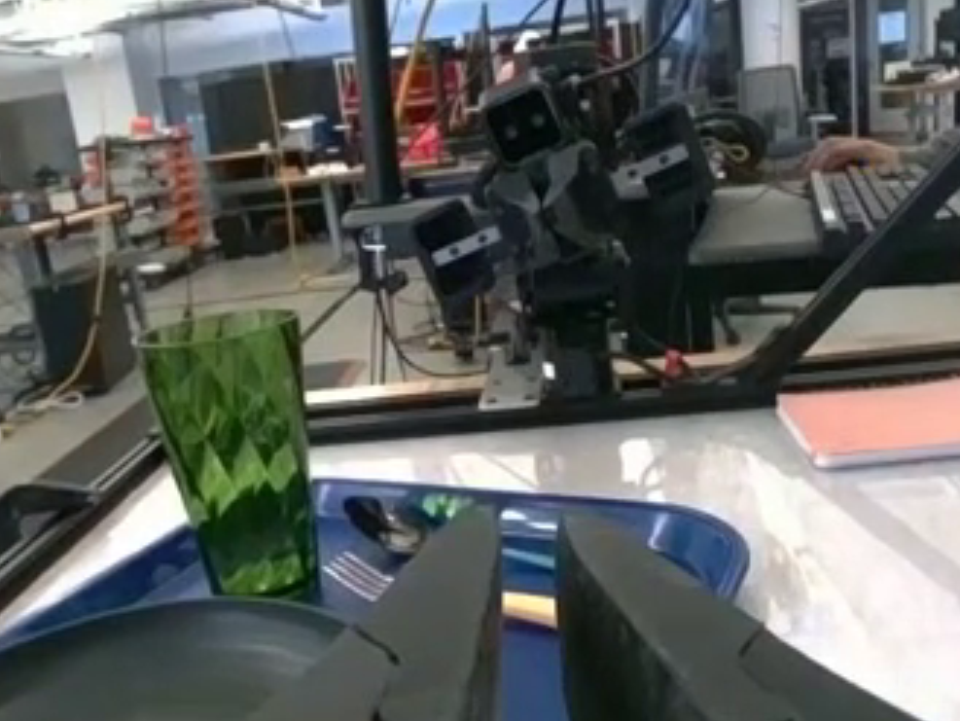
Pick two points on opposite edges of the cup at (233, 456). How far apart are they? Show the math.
Physical size ≈ 7.2 cm
Edges: (170, 462), (304, 451)
Size in the image = √((304 - 170)² + (462 - 451)²) = 134 px
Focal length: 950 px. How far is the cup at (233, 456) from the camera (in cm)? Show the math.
Distance = focal length × physical size / size in the image = 950 × 7.2 / 134 = 51.0 cm
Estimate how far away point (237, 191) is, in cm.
536.5
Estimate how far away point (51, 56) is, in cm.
527.1
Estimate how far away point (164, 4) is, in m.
5.23
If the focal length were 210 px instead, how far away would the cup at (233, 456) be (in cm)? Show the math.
Distance = focal length × physical size / size in the image = 210 × 7.2 / 134 = 11.3 cm
